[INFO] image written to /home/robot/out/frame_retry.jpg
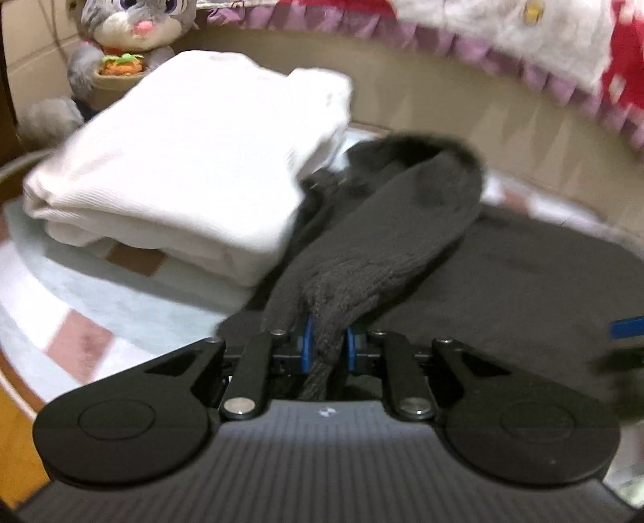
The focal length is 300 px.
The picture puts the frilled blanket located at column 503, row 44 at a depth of 315 mm.
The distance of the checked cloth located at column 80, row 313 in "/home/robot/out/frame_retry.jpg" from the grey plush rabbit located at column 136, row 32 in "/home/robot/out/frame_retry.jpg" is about 396 mm.
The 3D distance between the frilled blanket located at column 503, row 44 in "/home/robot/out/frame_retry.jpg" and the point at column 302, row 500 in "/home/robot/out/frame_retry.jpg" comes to 531 mm.
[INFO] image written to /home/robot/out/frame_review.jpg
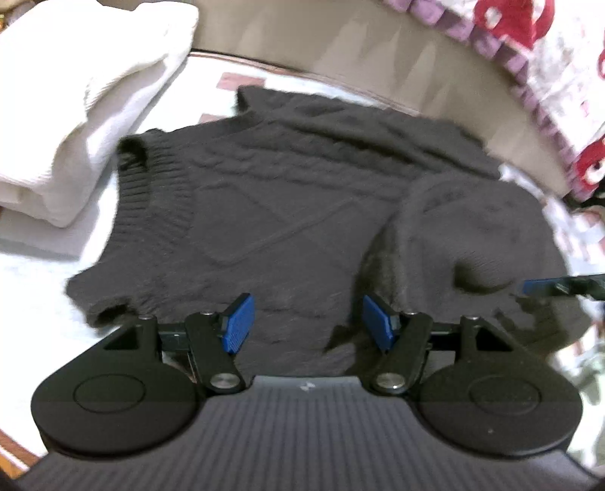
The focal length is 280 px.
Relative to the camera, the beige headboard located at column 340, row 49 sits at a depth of 401 mm.
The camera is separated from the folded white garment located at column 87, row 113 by 148 mm.
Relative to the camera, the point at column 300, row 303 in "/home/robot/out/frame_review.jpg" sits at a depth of 202 mm.
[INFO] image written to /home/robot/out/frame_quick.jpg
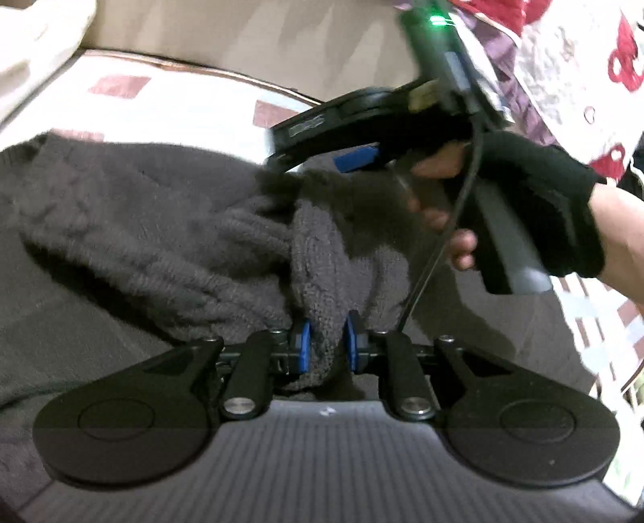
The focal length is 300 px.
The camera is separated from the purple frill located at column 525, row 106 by 380 mm.
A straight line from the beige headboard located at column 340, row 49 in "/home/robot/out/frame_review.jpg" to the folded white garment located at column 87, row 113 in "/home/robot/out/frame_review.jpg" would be 408 mm long.
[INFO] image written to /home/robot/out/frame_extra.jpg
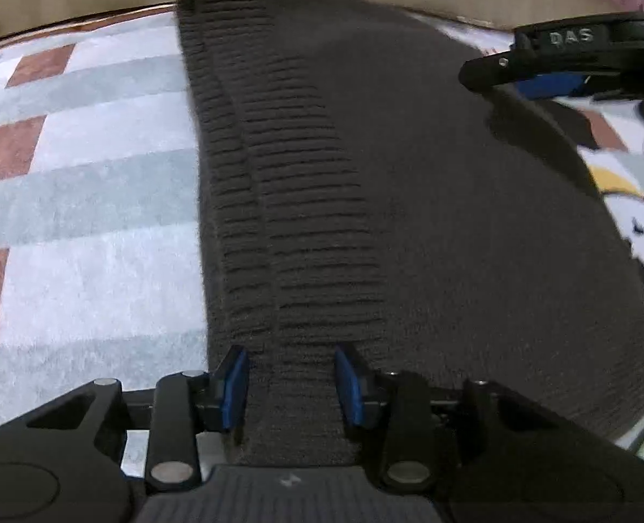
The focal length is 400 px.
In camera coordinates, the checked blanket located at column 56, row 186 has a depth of 219 mm.
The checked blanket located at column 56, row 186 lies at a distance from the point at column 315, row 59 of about 185 mm.
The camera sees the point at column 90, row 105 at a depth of 262 mm.
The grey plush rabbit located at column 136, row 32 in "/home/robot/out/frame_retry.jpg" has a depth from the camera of 286 mm.
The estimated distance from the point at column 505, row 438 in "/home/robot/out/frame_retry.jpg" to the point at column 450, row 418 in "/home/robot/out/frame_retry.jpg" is 14 mm.
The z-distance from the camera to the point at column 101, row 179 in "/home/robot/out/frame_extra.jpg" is 228 mm.
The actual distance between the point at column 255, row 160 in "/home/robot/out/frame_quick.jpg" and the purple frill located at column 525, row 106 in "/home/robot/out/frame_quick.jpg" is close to 454 mm.
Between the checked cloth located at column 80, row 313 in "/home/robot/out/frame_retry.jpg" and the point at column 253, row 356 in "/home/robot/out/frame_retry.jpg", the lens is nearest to the point at column 253, row 356 in "/home/robot/out/frame_retry.jpg".
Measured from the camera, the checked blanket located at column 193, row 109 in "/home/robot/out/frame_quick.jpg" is 279 mm away.
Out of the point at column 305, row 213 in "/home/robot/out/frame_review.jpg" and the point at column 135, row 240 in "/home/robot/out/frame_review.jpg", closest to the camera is the point at column 135, row 240 in "/home/robot/out/frame_review.jpg".
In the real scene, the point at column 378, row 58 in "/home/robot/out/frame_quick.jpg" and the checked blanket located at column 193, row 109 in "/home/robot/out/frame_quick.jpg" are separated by 261 mm, point to point.
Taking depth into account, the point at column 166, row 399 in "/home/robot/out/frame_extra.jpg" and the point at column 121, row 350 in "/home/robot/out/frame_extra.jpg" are 112 mm apart.
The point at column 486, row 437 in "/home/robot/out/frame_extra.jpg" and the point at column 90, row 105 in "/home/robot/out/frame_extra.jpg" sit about 329 mm from each other.
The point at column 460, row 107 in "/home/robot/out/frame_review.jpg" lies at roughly 466 mm from the camera.
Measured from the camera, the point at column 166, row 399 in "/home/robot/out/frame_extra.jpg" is 86 mm away.
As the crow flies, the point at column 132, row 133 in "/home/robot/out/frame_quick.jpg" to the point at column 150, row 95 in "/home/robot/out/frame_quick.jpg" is 80 mm.
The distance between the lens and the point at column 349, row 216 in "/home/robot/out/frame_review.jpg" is 263 mm.
